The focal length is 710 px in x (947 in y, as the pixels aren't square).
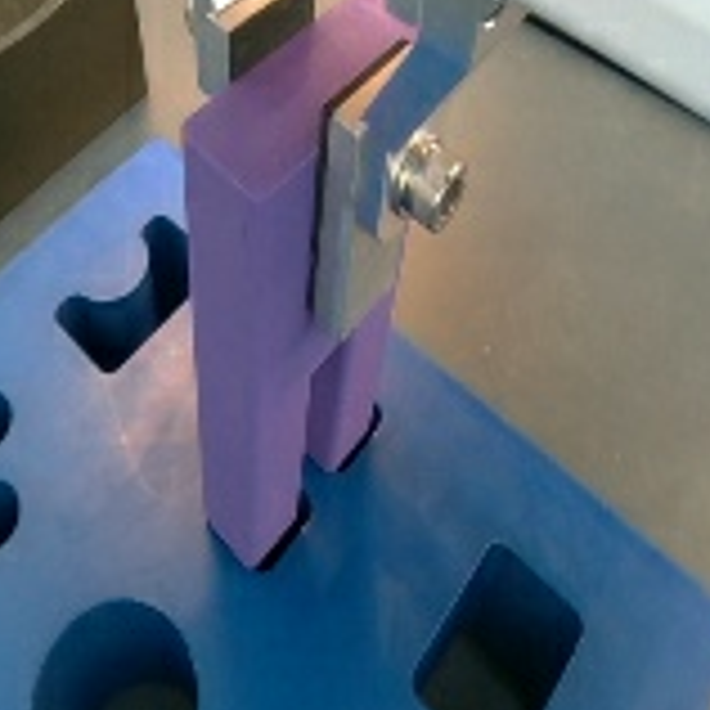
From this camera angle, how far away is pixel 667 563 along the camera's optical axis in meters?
0.202

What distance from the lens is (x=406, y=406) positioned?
0.722 ft

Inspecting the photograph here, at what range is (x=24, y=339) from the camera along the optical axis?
220mm

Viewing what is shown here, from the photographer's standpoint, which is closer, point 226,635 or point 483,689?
point 226,635

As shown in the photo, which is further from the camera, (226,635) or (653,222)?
(653,222)

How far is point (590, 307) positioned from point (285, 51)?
0.216 metres

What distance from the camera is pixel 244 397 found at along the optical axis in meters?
0.144

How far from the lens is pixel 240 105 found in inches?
4.78

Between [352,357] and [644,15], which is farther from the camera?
[352,357]

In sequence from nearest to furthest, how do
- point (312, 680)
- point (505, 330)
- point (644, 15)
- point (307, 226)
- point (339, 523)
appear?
point (644, 15) < point (307, 226) < point (312, 680) < point (339, 523) < point (505, 330)

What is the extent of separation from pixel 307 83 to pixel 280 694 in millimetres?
111

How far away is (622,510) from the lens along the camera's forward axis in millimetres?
268

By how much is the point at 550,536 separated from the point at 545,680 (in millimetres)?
38

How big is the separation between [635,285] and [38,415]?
0.814ft

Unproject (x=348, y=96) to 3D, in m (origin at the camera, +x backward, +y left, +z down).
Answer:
(-0.126, 0.002, -0.034)

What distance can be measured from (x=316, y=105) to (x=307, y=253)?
0.79 inches

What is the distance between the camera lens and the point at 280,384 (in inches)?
5.82

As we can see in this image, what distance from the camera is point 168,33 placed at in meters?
0.387

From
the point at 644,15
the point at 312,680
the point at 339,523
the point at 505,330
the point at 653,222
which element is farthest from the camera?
the point at 653,222

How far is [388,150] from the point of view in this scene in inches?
4.38

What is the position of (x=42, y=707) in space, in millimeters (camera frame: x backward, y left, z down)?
(-172, 81, 69)

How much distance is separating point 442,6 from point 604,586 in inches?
5.49

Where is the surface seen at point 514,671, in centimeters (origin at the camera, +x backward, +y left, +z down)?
(-22.9, -5.0, 7.6)
